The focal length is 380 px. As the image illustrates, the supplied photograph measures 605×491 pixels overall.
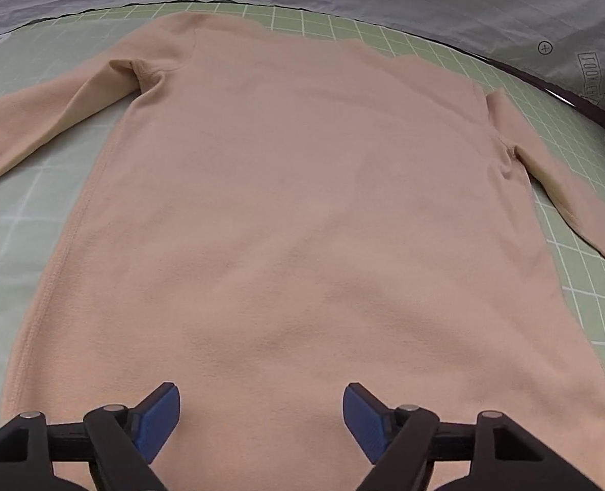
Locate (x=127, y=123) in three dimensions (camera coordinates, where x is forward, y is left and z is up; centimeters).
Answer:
(26.3, 13.1, 9.9)

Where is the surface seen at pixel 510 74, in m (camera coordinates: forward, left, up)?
(0.531, -0.354, 0.300)

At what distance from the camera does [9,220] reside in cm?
19.4

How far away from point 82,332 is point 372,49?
0.434 m

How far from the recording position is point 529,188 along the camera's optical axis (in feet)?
1.036

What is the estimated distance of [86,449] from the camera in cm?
7.3

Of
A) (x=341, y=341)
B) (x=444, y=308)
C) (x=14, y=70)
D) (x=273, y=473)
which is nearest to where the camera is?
(x=273, y=473)

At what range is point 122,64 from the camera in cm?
26.3

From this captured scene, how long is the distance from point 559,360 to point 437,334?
4.35 inches

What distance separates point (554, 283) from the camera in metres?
0.254

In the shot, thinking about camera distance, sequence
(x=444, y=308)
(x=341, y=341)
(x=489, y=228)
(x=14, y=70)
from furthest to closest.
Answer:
(x=14, y=70), (x=489, y=228), (x=444, y=308), (x=341, y=341)

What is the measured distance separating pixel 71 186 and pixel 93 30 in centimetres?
29.0

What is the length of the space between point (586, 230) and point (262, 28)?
415 mm

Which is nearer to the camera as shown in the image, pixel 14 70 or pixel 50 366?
pixel 50 366

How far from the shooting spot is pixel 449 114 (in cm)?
34.7

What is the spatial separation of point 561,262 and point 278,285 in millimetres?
250

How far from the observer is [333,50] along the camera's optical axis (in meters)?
0.393

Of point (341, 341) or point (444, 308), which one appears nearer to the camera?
point (341, 341)

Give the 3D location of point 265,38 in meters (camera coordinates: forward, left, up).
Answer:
(0.388, 0.035, 0.238)

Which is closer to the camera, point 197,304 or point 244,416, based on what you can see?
point 244,416

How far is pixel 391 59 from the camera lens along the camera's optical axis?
0.413 metres

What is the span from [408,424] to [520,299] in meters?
0.190

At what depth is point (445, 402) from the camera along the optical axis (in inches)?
7.01
